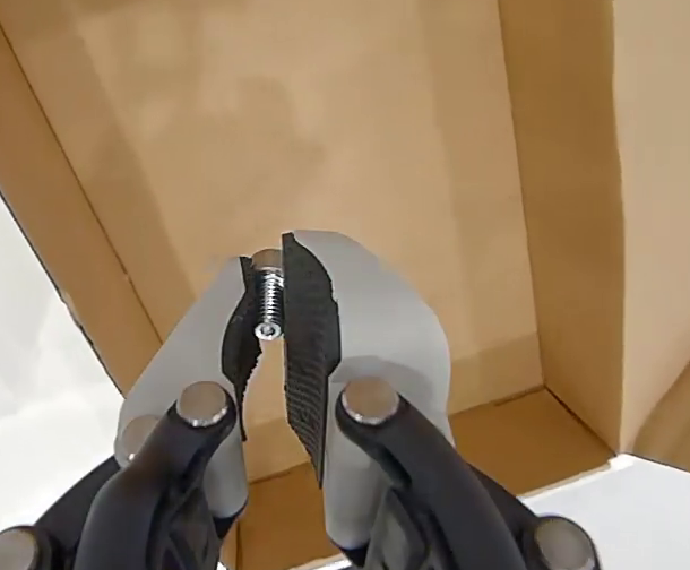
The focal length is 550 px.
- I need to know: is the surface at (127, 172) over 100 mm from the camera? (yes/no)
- Yes
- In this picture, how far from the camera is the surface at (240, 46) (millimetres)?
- 227 mm
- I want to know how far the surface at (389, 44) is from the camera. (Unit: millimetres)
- 237 mm
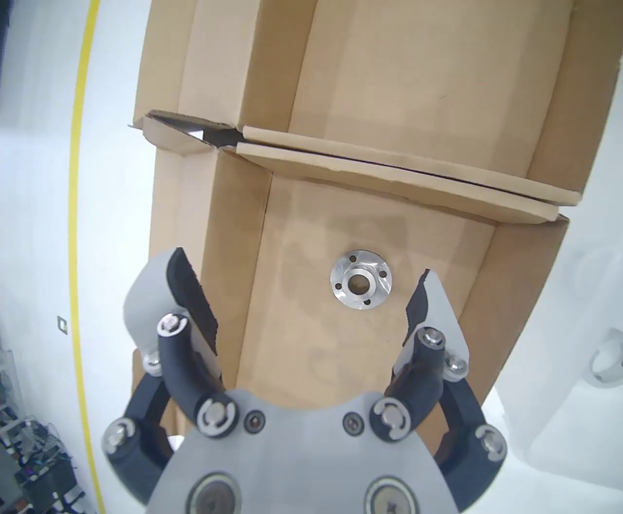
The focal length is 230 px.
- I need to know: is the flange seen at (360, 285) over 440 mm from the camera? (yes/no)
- No
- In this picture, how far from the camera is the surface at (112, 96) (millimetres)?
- 1114 mm
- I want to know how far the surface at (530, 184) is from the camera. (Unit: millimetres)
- 119 mm
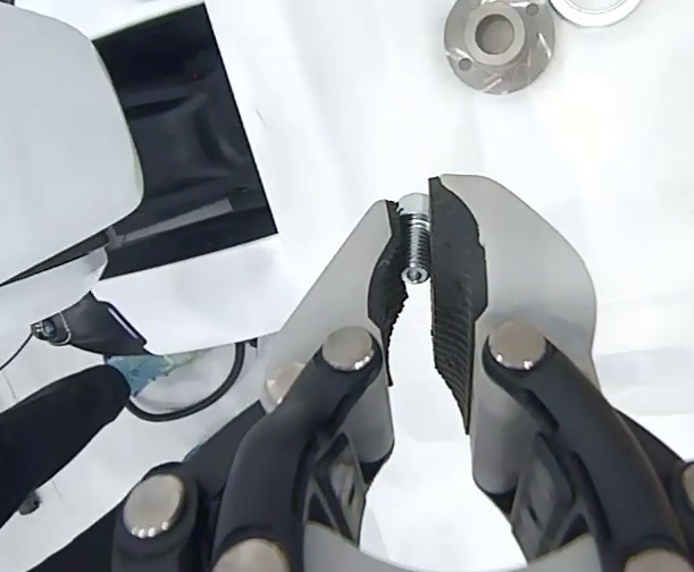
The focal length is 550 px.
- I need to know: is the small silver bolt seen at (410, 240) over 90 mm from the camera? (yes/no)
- Yes
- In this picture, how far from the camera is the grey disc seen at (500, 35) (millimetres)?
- 246 mm
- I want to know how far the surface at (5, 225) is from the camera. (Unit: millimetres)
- 328 mm
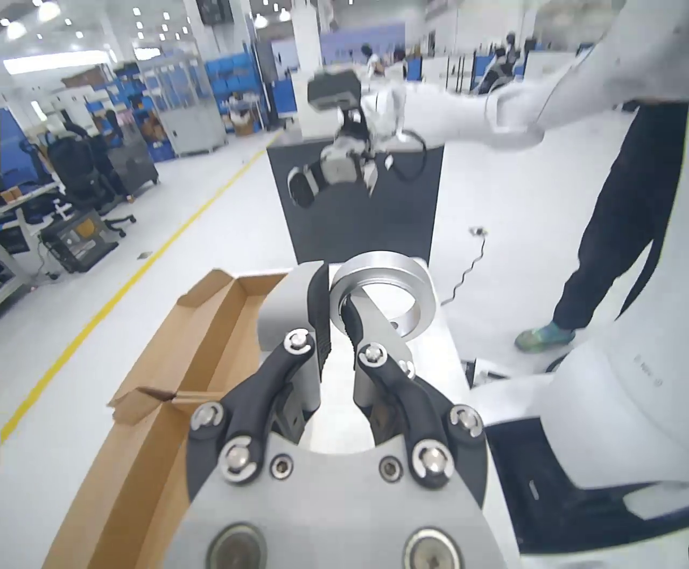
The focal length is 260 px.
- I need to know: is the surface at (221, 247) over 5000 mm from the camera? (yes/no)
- No
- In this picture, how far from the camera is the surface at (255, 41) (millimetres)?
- 5222 mm
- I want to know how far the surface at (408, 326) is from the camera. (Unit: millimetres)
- 130 mm
